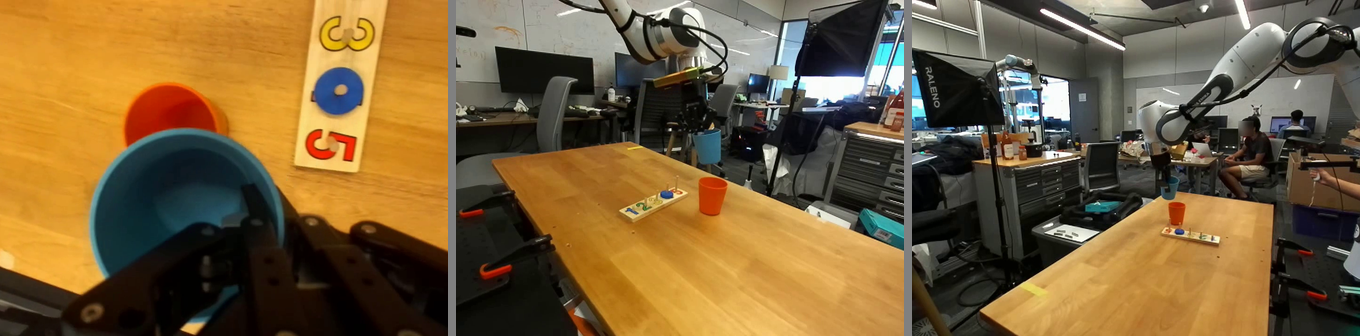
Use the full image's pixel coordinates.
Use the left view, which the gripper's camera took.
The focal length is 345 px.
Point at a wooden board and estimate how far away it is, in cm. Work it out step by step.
Pixel: (347, 58)
Endpoints: (304, 78), (373, 87)
Span in the image = sqrt((373 - 304)^2 + (87 - 78)^2) = 70 px
True span ≈ 5.5 cm
Distance from the camera = focal length * true span / span in the image = 345 * 5.5 / 70 = 27.1 cm
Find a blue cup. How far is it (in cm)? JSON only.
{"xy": [189, 198], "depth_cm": 20.3}
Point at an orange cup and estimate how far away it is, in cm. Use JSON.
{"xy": [171, 111], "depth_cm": 32.2}
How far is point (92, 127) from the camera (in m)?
0.373
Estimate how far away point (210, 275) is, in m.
0.119
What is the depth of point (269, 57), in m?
0.309
